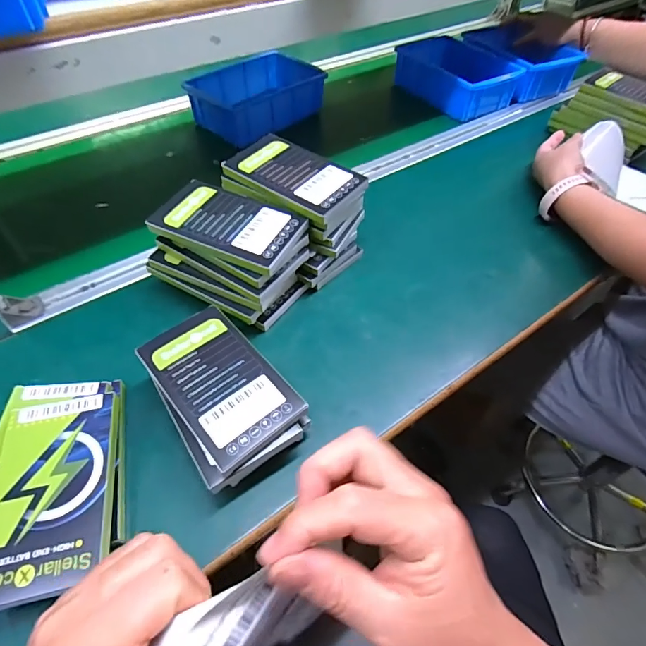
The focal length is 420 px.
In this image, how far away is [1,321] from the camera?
40.3 centimetres

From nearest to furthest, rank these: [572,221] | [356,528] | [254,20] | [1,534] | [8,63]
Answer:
[356,528]
[1,534]
[8,63]
[254,20]
[572,221]

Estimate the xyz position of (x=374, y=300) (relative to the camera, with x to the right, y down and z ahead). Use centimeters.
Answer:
(5.6, -2.4, 45.5)

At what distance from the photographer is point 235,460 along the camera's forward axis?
0.980 feet

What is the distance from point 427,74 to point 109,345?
655mm

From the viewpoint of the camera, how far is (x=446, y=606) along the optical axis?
17.4 centimetres

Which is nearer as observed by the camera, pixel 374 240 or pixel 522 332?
pixel 522 332

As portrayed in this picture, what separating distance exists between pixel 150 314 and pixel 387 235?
293 millimetres

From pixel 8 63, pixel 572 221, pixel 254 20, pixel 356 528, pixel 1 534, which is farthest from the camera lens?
pixel 572 221

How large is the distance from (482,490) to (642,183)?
724 millimetres

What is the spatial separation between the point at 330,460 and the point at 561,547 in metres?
1.01

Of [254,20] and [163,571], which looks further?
[254,20]

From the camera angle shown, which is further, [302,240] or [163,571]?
[302,240]

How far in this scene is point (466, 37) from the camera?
0.79 m

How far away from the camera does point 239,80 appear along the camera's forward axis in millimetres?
683

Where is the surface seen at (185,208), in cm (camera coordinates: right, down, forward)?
(-13.3, -11.1, 40.7)

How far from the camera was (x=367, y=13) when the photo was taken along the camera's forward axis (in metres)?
0.48

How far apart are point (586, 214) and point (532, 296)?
0.12 metres

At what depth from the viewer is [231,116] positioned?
59.7 cm

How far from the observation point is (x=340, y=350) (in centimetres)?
41.5

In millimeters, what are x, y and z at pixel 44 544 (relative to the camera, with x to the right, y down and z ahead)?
(-180, 143, 271)

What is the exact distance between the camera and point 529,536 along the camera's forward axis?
3.184ft

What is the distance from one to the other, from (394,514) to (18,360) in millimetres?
393
